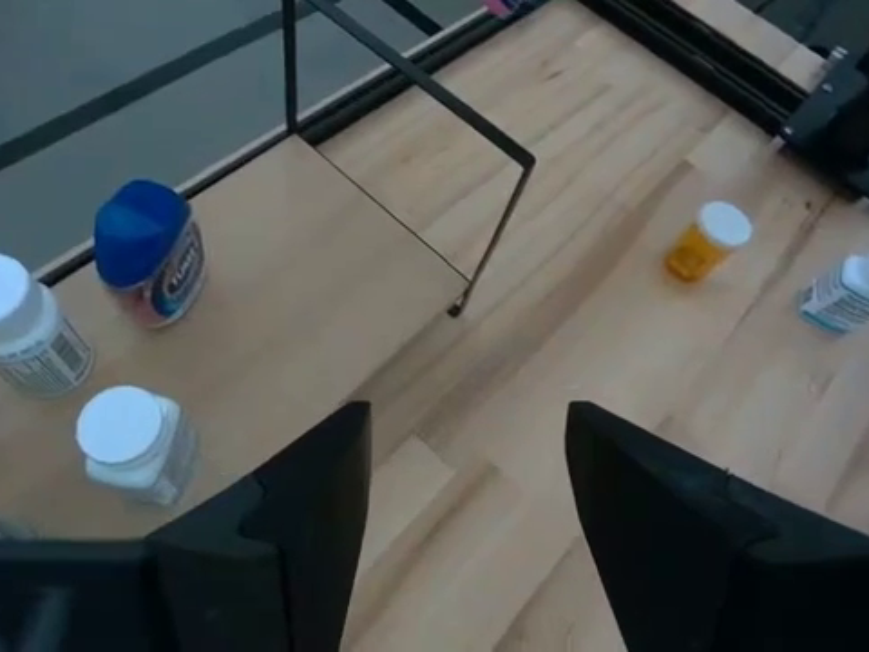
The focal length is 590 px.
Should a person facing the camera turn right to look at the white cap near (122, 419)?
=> Yes
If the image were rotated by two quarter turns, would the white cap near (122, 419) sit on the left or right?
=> Right
